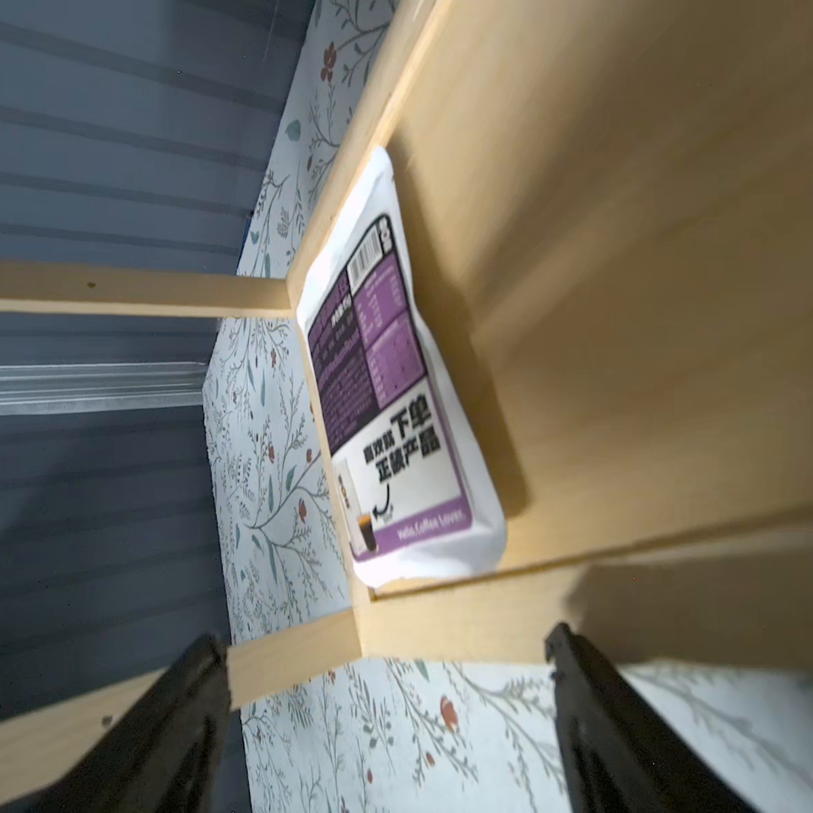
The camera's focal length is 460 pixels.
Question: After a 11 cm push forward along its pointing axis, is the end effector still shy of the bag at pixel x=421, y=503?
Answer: No.

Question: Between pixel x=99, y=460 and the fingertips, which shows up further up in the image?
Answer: Pixel x=99, y=460.

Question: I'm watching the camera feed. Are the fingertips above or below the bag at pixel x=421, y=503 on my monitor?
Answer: Below.

